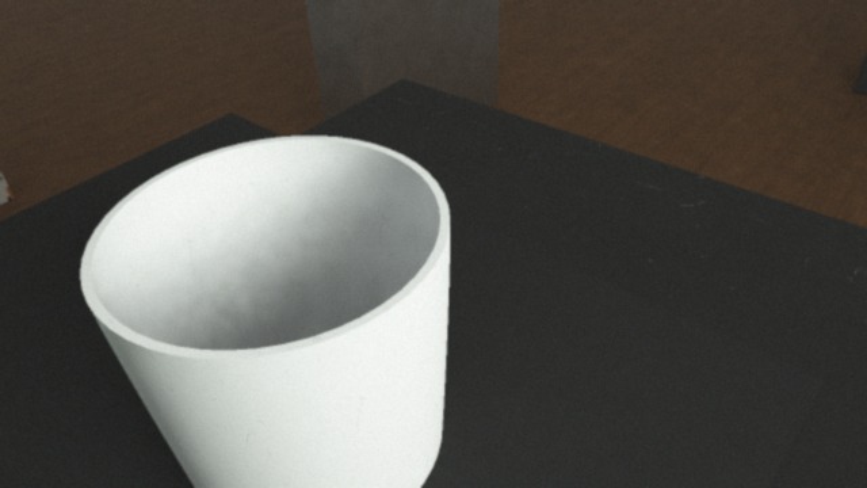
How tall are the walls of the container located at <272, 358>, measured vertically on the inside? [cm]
approx. 10.6 cm
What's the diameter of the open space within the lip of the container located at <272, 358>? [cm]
approx. 11.2 cm
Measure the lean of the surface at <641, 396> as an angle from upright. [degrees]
approx. 90°
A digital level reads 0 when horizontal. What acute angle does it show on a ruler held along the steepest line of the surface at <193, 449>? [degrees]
approx. 86°
